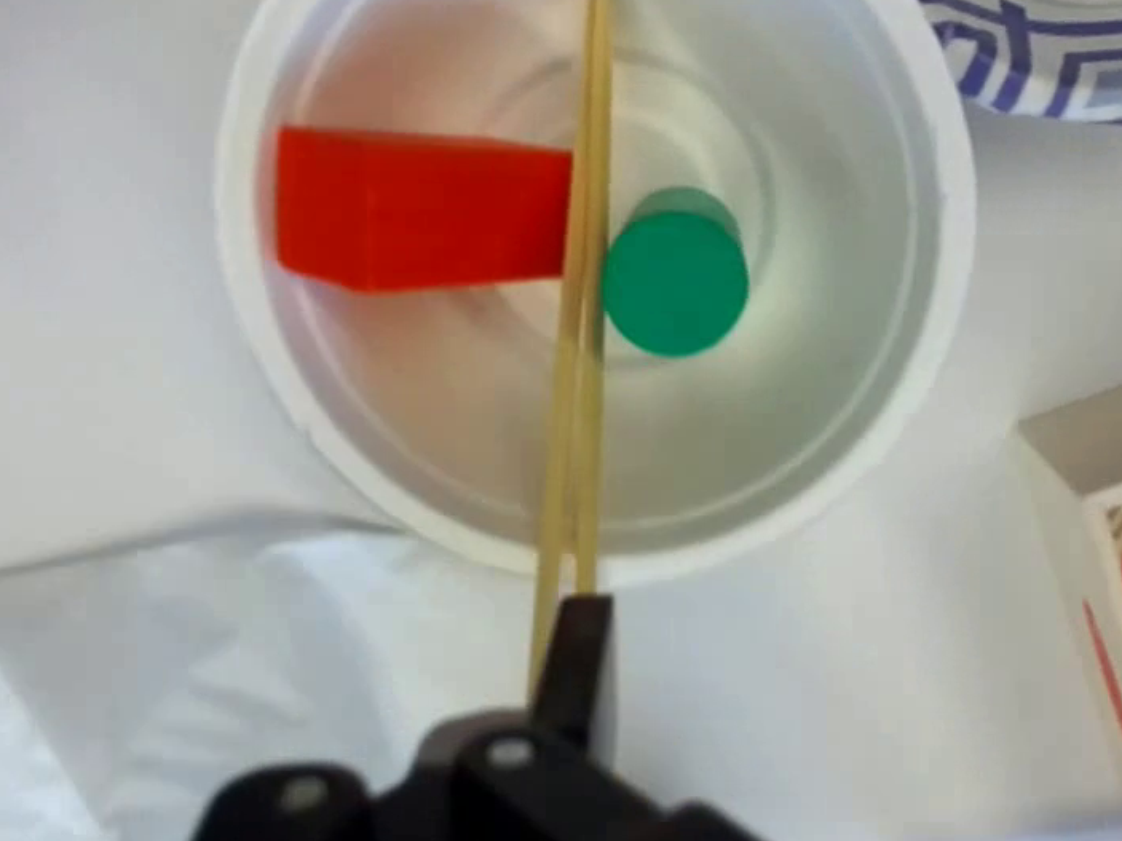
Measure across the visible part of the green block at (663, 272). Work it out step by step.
Real size ≈ 3.2 cm
Edges: (602, 272), (749, 272)
Size in pixels = 749 − 602 = 147 px
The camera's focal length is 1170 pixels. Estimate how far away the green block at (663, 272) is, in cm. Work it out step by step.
Distance = focal length × real size ÷ size in pixels = 1170 × 3.2 ÷ 147 = 25.5 cm
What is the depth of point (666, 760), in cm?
34.5
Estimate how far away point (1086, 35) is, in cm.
26.9
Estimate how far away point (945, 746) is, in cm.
34.4
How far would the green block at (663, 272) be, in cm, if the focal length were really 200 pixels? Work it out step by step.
Distance = focal length × real size ÷ size in pixels = 200 × 3.2 ÷ 147 = 4.4 cm
